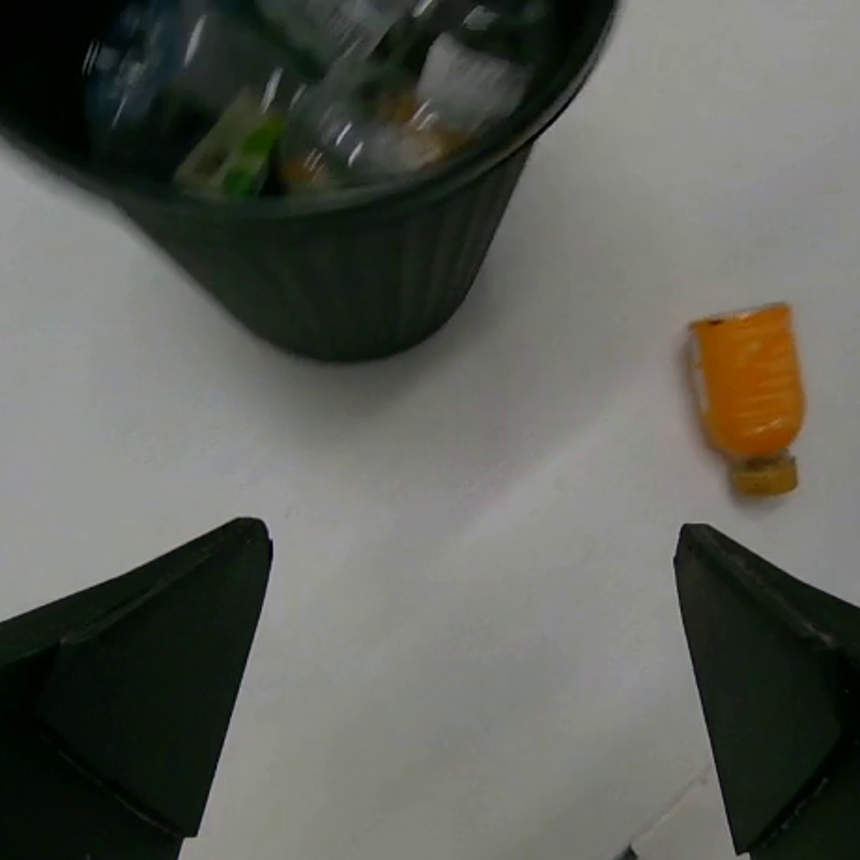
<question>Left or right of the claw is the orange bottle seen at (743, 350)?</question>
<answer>Right, I think.</answer>
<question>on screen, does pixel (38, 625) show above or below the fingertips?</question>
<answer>Pixel (38, 625) appears below the fingertips in the picture.</answer>
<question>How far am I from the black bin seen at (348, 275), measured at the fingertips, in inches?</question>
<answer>Around 7.0 in to the black bin seen at (348, 275).</answer>
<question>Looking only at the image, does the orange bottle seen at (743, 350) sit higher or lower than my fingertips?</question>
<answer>In the image, the orange bottle seen at (743, 350) appears higher than the fingertips.</answer>
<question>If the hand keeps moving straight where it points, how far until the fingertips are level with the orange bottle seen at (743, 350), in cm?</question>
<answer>25.1 cm more.</answer>
